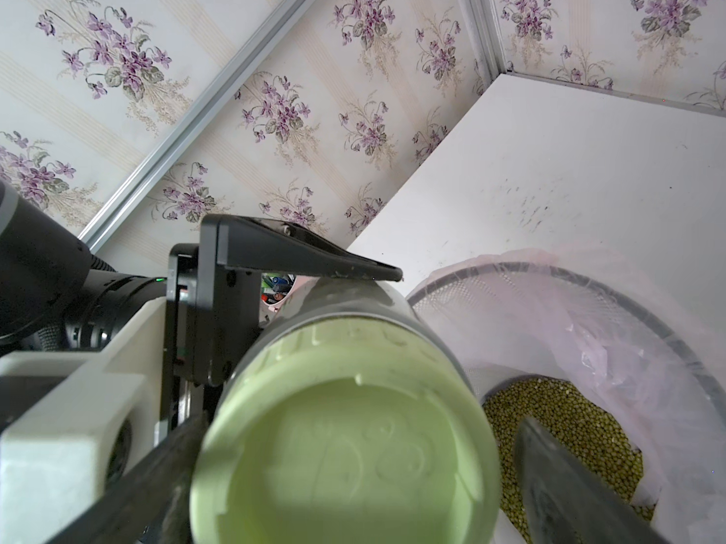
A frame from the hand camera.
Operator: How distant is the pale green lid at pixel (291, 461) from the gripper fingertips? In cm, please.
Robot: 2.1 centimetres
